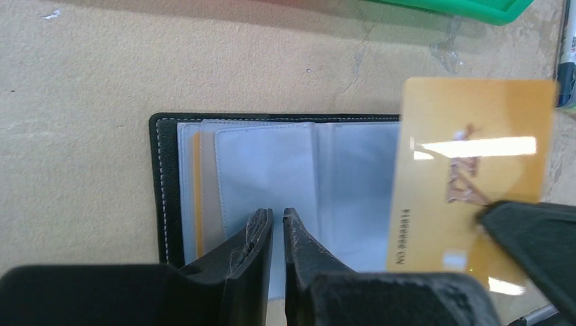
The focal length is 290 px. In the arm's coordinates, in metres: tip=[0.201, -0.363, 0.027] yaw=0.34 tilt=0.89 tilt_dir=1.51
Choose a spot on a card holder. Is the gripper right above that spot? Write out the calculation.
Card holder: at (164, 121)
Where the gripper would land: (273, 213)
Error right in the picture ≈ -0.052 m
Error up in the picture ≈ 0.045 m
Picture right, in the arm's axes = (cos(yaw), sin(yaw)) = (cos(0.34), sin(0.34)) = (0.943, 0.333)
Picture up, in the arm's axes = (-sin(yaw), cos(yaw)) = (-0.333, 0.943)
Move = error right × picture right + error up × picture up = -0.052 × (0.943, 0.333) + 0.045 × (-0.333, 0.943) = (-0.064, 0.025) m
New position = tip + move = (0.201, -0.363) + (-0.064, 0.025) = (0.137, -0.338) m
Distance to move = √((-0.064)² + 0.025²) = 0.069 m
Lined up (within 0.02 m)? 0.069 ≥ 0.02, so no
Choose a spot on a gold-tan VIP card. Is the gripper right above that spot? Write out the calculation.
Gold-tan VIP card: at (477, 125)
Where the gripper would land: (273, 213)
Error right in the picture ≈ 0.051 m
Error up in the picture ≈ 0.041 m
Picture right, in the arm's axes = (cos(yaw), sin(yaw)) = (cos(0.34), sin(0.34)) = (0.943, 0.333)
Picture up, in the arm's axes = (-sin(yaw), cos(yaw)) = (-0.333, 0.943)
Move = error right × picture right + error up × picture up = 0.051 × (0.943, 0.333) + 0.041 × (-0.333, 0.943) = (0.034, 0.056) m
New position = tip + move = (0.201, -0.363) + (0.034, 0.056) = (0.235, -0.307) m
Distance to move = √(0.034² + 0.056²) = 0.066 m
Lined up (within 0.02 m)? 0.066 ≥ 0.02, so no
